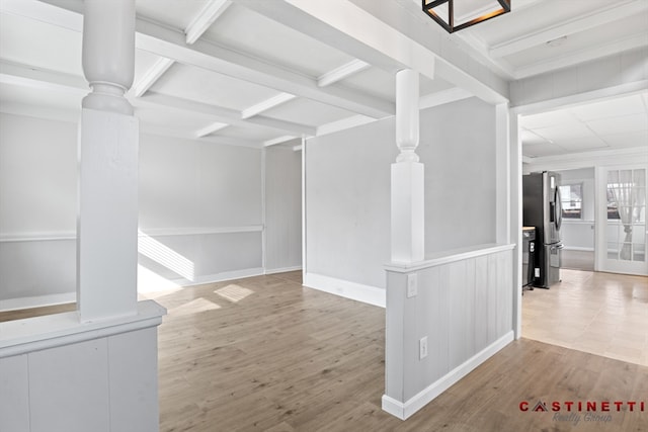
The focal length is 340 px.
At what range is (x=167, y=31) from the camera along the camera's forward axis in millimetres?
2371

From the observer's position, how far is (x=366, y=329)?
11.8ft

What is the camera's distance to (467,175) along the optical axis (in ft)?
11.6

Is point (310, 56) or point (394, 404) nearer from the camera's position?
point (394, 404)

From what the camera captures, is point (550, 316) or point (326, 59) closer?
point (326, 59)

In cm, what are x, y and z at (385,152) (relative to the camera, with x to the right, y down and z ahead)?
(80, -83, 444)

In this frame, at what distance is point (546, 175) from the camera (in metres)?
5.81

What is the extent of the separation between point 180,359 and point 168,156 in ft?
12.0

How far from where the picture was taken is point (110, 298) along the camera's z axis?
1.07 m

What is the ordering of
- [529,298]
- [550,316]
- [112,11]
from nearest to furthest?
1. [112,11]
2. [550,316]
3. [529,298]

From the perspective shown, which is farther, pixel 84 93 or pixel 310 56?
pixel 84 93

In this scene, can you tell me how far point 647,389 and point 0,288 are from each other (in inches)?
257

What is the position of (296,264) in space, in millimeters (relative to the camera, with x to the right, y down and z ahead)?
(-580, 1012, 7102)

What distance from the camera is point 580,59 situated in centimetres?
282

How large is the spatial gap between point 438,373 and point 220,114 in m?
3.72

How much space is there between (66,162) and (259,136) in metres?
2.81

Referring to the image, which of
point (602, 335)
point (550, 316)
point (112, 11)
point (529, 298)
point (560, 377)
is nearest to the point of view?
point (112, 11)

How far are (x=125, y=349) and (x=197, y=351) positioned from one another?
2163mm

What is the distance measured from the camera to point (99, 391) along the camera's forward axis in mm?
1040

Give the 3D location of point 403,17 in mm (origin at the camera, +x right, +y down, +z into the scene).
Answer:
(493, -1231, 2115)

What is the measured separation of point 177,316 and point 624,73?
16.1 ft

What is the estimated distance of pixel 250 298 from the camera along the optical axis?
4.82 m

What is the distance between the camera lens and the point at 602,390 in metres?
2.39
